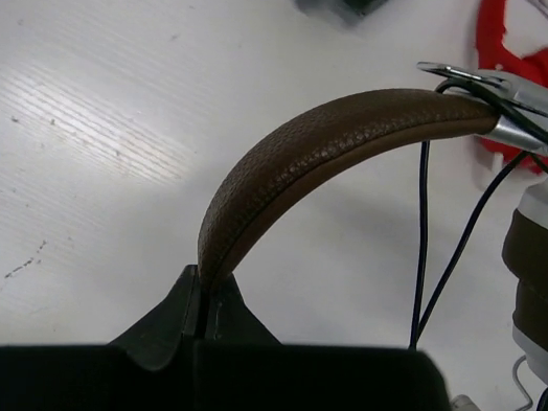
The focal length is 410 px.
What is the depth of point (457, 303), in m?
0.372
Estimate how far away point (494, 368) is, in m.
0.385
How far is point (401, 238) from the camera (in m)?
0.356
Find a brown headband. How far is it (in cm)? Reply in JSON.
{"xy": [348, 130], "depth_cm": 10.1}
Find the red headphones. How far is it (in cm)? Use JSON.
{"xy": [539, 67], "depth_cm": 29.8}
